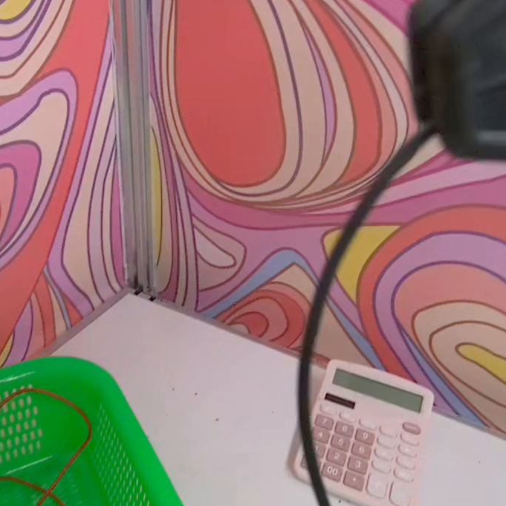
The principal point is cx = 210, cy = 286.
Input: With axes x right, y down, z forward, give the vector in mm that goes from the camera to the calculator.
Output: 167, 128, 550
